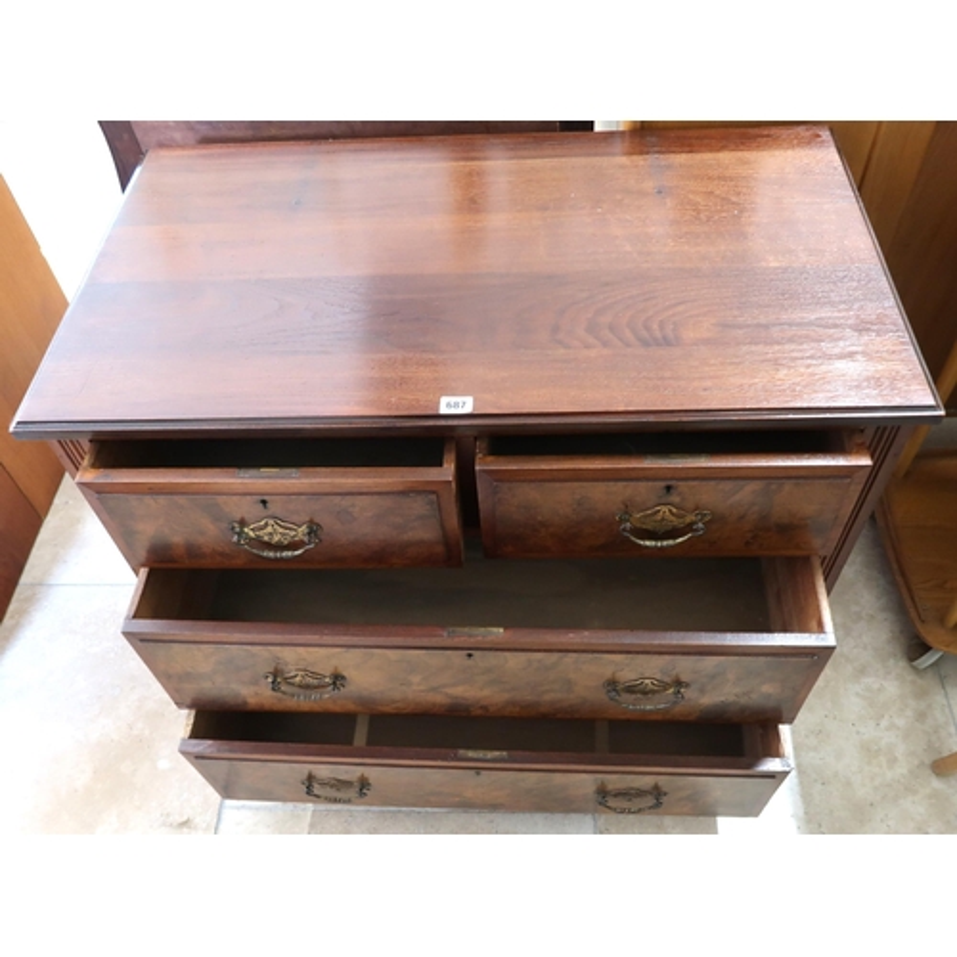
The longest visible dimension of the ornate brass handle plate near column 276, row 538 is 0.1 m.
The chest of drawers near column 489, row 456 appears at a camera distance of 1.5 m.
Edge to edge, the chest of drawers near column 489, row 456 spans 1.1 m.
